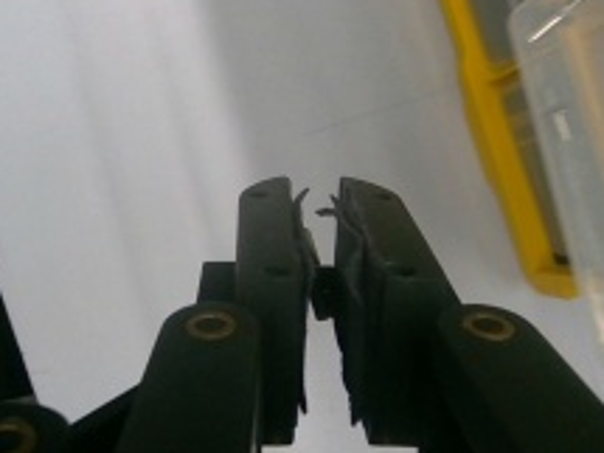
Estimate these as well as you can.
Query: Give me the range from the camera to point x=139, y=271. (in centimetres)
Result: approx. 37.8 centimetres
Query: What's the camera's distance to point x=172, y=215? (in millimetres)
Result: approx. 382 millimetres
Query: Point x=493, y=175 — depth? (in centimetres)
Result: approx. 39.8 centimetres
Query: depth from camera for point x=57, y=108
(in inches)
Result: approx. 14.6 inches
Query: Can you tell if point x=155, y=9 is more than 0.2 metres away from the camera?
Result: yes
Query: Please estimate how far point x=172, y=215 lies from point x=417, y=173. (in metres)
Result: approx. 0.160 metres
